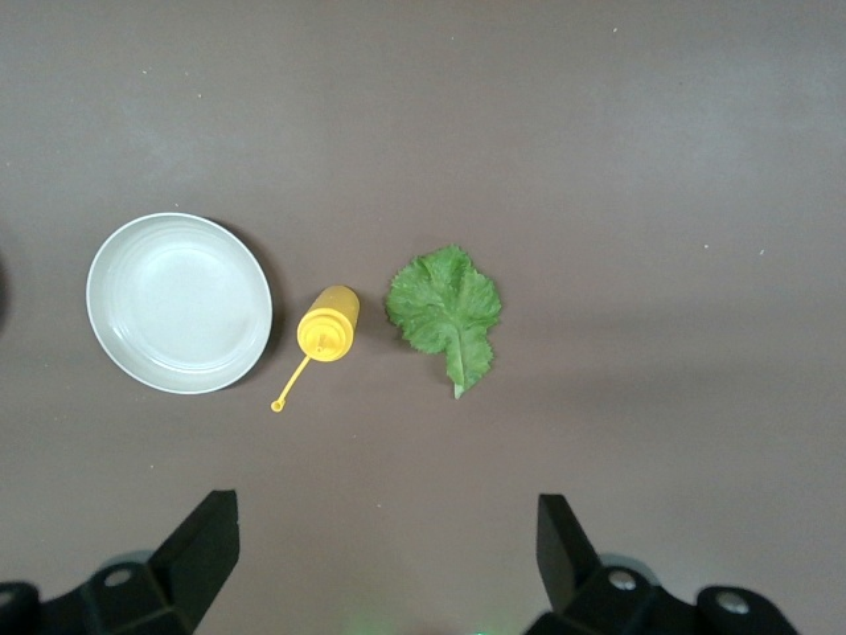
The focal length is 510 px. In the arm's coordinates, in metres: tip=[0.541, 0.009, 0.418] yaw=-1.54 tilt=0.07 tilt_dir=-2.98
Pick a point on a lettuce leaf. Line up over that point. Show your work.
Lettuce leaf: pixel (446, 308)
Spot straight below the gripper: (409, 308)
Error right in the picture ~ 0.039 m
Error up in the picture ~ 0.000 m
Picture right, in the arm's axes = (cos(yaw), sin(yaw)) = (cos(-1.54), sin(-1.54)) = (0.031, -1.000)
Picture up, in the arm's axes = (-sin(yaw), cos(yaw)) = (1.000, 0.031)
Move = error right * picture right + error up * picture up = 0.039 * (0.031, -1.000) + 0.000 * (1.000, 0.031) = (0.001, -0.039) m
Target = tip + move = (0.541, 0.009) + (0.001, -0.039) = (0.542, -0.030) m
Distance to move = sqrt(0.001**2 + (-0.039)**2) = 0.039 m
Lined up before moving (within 0.02 m)? 0.039 >= 0.02, so no
